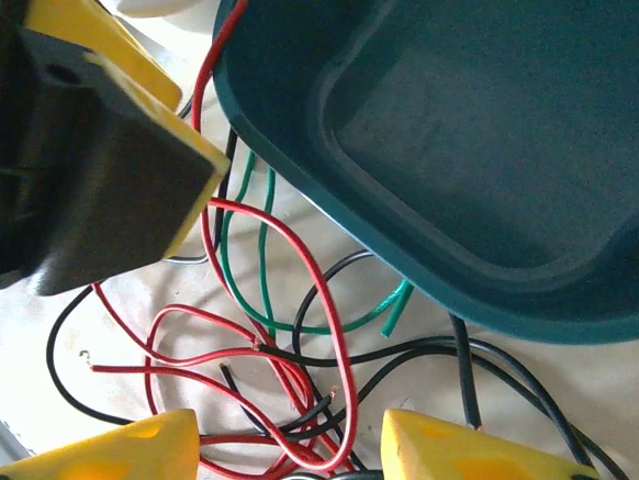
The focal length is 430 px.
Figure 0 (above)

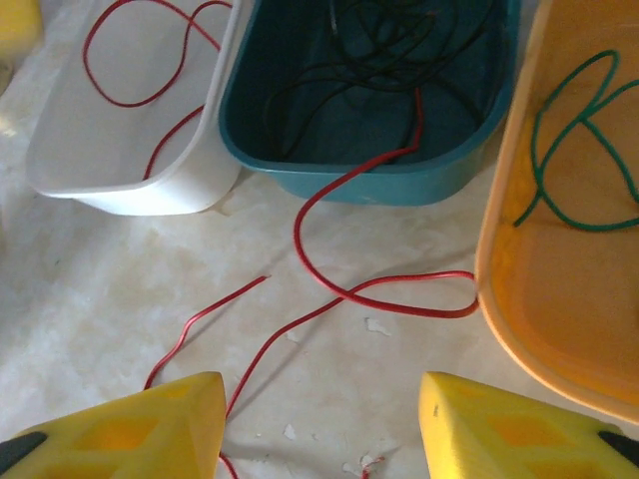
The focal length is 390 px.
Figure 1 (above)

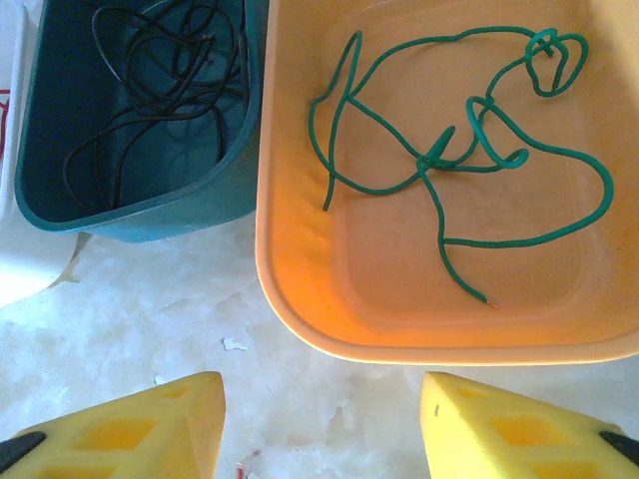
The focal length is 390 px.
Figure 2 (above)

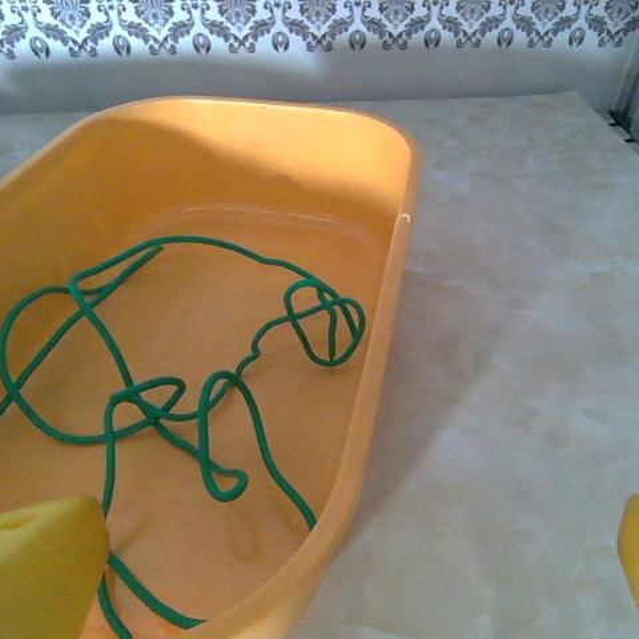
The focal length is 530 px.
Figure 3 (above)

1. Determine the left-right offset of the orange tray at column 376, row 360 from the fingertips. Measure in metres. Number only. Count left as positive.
-0.003
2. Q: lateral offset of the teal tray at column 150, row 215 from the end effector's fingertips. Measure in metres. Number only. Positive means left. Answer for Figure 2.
+0.089
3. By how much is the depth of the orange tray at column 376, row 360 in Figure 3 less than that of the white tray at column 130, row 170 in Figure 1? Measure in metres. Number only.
0.201
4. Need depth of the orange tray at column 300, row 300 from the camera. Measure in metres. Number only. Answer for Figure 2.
0.172
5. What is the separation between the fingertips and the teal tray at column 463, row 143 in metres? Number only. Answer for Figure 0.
0.135
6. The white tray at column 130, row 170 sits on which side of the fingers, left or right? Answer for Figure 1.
left
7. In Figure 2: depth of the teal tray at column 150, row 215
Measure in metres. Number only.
0.206
